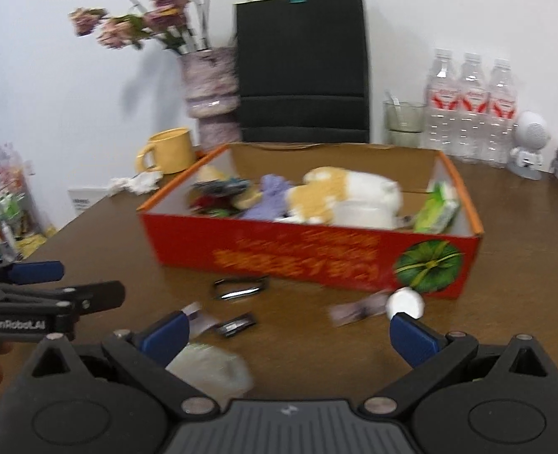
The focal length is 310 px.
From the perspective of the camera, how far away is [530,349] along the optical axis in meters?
0.06

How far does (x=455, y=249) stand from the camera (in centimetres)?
22.1

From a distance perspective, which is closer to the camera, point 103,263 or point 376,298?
point 376,298

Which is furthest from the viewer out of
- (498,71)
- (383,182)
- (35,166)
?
(35,166)

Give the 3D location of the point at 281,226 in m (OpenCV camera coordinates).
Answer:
(0.002, 0.000, 0.259)

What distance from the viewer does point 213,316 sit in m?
0.27

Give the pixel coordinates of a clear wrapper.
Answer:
[210, 370]

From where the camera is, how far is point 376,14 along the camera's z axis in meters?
0.50

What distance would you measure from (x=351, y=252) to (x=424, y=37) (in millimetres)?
524

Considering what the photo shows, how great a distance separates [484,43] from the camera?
1.452 feet

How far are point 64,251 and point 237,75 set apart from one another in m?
0.45

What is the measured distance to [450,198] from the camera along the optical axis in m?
0.28

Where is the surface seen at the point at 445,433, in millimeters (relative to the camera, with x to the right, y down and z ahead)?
(30, 37, 41)

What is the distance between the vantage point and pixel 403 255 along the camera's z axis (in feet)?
0.79

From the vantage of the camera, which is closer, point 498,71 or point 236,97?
point 498,71

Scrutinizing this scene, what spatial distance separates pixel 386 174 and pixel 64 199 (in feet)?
4.64

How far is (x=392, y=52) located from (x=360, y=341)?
22.41 inches

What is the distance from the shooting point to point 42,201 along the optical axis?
1.32 m
